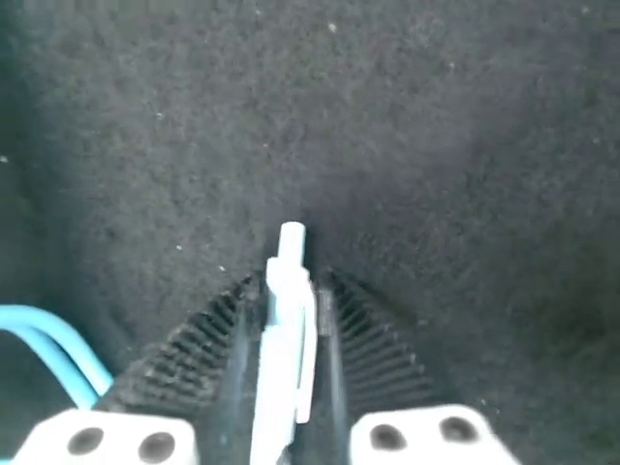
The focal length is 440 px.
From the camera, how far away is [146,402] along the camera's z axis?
81 mm

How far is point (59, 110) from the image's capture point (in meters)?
0.12

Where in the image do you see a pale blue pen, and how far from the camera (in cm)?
(289,310), 12.1 cm

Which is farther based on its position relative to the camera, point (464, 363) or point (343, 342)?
point (464, 363)

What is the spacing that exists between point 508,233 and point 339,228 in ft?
0.15

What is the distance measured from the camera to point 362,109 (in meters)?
0.11

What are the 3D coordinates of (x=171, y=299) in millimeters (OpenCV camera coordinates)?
(-43, 19, 126)

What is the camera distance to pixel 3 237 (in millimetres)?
123

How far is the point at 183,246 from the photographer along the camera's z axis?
122 mm

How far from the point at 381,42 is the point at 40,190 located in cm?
9.9

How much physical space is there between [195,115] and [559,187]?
9.7 cm

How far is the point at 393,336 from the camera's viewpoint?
0.333ft

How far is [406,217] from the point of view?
11.7cm

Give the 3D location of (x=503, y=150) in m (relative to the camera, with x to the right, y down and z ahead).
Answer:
(0.047, -0.021, 0.113)

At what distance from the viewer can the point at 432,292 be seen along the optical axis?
4.80 inches
